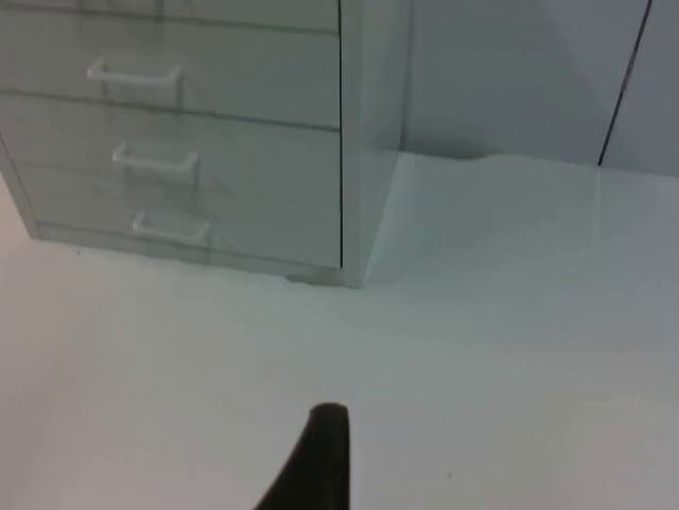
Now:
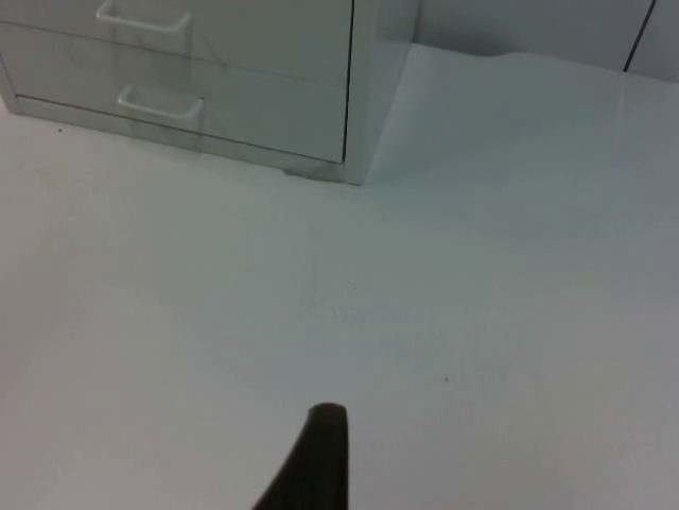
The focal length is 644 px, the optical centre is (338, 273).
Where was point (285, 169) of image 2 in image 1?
[288, 276]
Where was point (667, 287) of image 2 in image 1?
[654, 372]
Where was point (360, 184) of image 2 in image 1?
[358, 287]
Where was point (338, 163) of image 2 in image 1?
[337, 268]
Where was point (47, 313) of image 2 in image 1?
[70, 431]
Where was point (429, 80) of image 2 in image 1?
[416, 184]
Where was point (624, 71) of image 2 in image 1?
[598, 165]
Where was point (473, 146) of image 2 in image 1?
[461, 244]
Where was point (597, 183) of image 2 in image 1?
[580, 273]
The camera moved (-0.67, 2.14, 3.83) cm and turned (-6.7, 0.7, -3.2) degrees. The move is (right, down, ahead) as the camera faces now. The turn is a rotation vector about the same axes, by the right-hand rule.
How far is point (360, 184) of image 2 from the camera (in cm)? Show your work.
Same point in image 1: (358, 287)
Lens distortion: small
With the camera's turn undone = (358, 287) rotated by (6.7, -0.7, 3.2) degrees = (351, 212)
Shift in y = 212 - 184 = 28 px
Pixels from centre = 212 - 273 = -61 px
Depth = (focal length * move down - pixels from centre * move ahead) / shift = (644 * 2.14 - (-61) * 3.83) / 28 = (1378.16 - (-233.63)) / 28 = 1611.79 / 28 = 57.6 cm
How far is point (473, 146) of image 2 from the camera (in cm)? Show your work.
Same point in image 1: (461, 244)
Lens distortion: small
With the camera's turn undone = (461, 244) rotated by (6.7, -0.7, 3.2) degrees = (458, 175)
Shift in y = 175 - 146 = 29 px
Pixels from centre = 175 - 273 = -98 px
Depth = (focal length * move down - pixels from centre * move ahead) / shift = (644 * 2.14 - (-98) * 3.83) / 29 = (1378.16 - (-375.34)) / 29 = 1753.5 / 29 = 60.5 cm
